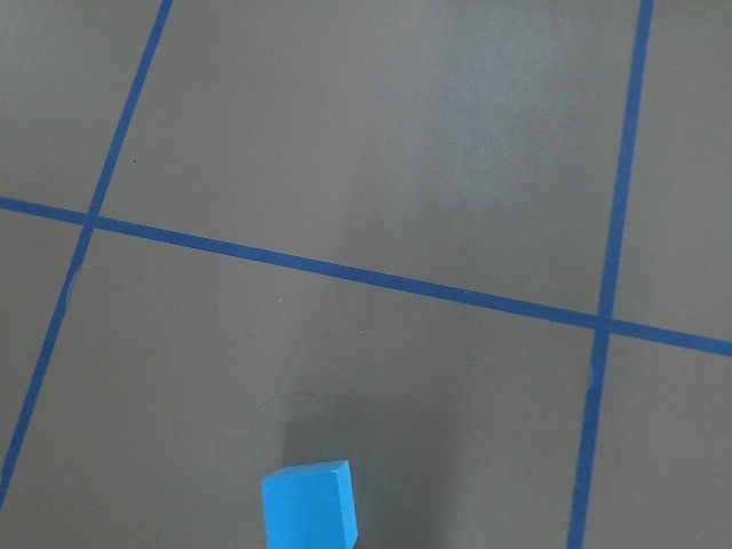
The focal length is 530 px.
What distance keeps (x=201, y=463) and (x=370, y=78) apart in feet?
1.05

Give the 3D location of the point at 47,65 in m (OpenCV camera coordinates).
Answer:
(-0.280, -0.182, 0.462)

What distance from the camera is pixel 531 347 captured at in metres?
0.37

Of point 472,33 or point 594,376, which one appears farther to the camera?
point 472,33

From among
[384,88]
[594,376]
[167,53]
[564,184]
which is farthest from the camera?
[167,53]

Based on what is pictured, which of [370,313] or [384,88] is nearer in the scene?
[370,313]

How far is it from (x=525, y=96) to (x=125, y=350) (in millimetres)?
363

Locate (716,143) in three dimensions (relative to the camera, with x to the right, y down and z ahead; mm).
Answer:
(255, -94, 383)

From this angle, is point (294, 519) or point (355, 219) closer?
point (294, 519)

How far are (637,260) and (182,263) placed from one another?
337mm

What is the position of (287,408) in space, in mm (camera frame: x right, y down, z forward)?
(-56, 98, 379)

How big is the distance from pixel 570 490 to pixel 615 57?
1.048ft

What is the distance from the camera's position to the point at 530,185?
0.39 m

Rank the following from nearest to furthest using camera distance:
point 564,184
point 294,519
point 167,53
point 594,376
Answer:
point 294,519 → point 594,376 → point 564,184 → point 167,53

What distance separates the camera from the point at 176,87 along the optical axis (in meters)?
0.44

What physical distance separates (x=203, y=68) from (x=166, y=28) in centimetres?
5.5

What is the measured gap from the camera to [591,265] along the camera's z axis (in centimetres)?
37.6

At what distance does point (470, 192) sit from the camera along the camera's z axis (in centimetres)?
39.6

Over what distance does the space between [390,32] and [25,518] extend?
46.5 centimetres

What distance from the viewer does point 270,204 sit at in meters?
0.41

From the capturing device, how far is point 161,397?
39.1 centimetres

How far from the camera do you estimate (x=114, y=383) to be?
1.301ft

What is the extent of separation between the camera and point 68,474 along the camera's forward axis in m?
0.39
